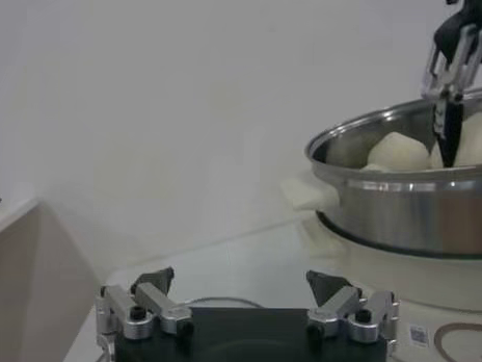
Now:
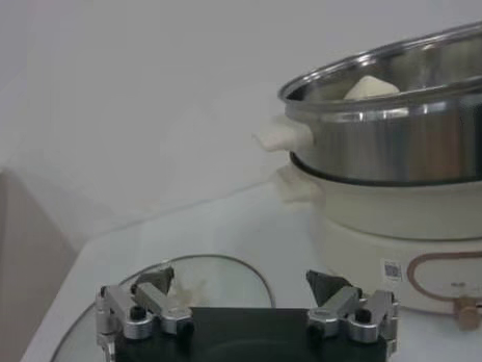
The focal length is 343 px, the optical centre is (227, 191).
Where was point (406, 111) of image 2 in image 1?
[434, 187]
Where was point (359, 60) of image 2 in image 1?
[385, 115]
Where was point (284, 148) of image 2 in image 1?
[310, 208]
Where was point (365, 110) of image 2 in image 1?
[391, 182]
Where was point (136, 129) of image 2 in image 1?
[165, 168]
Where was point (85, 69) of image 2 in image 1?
[121, 111]
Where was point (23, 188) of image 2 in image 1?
[55, 220]
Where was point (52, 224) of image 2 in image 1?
[79, 255]
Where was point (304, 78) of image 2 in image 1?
[330, 132]
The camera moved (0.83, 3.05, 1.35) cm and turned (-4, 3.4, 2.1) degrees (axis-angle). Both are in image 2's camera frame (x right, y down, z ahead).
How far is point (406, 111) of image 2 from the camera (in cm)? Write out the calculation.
In image 1: (434, 187)
Lens distortion: small
Corrected for the turn = (434, 187) rotated by (4, -3.4, -2.1) degrees = (407, 157)
Disparity in y = 157 - 111 = 46 px
Pixels from centre = 157 - 191 = -34 px
Depth = (focal length · move down - pixels from centre · move ahead) / disparity = (343 · 3.05 - (-34) · 1.35) / 46 = (1046.15 - (-45.9)) / 46 = 1092.05 / 46 = 23.7 cm
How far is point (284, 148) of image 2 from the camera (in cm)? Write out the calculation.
In image 1: (310, 208)
Lens distortion: small
Corrected for the turn = (310, 208) rotated by (4, -3.4, -2.1) degrees = (289, 181)
Disparity in y = 181 - 148 = 33 px
Pixels from centre = 181 - 191 = -10 px
Depth = (focal length · move down - pixels from centre · move ahead) / disparity = (343 · 3.05 - (-10) · 1.35) / 33 = (1046.15 - (-13.5)) / 33 = 1059.65 / 33 = 32.1 cm
